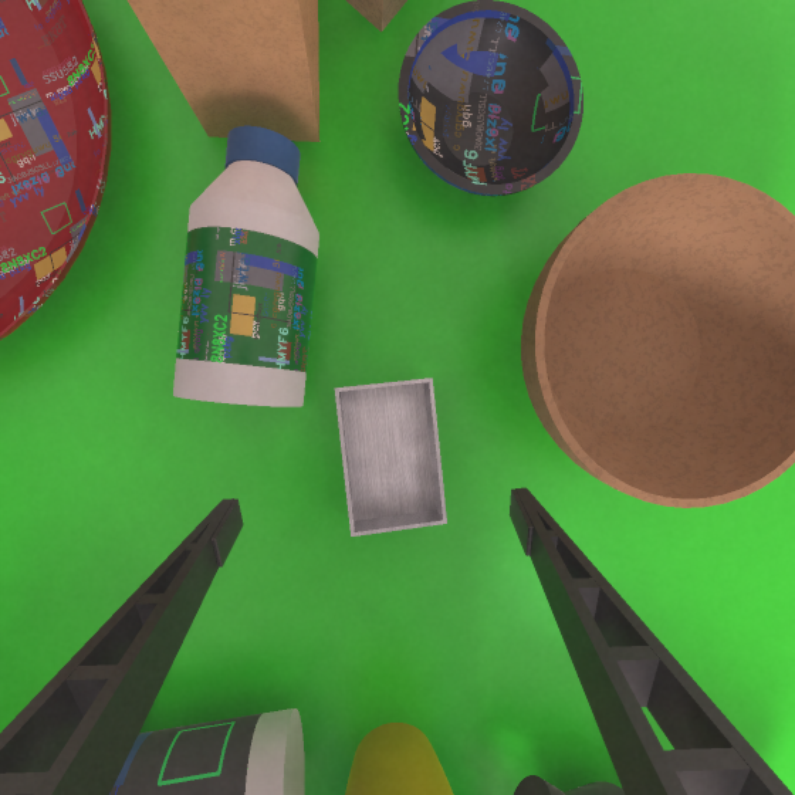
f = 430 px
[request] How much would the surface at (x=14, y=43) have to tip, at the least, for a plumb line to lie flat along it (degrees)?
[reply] 90
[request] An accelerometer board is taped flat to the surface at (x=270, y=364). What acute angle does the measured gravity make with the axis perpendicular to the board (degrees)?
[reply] 35
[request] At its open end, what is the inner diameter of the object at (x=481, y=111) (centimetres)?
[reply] 7.7
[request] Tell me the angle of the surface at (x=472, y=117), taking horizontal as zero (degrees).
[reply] 0
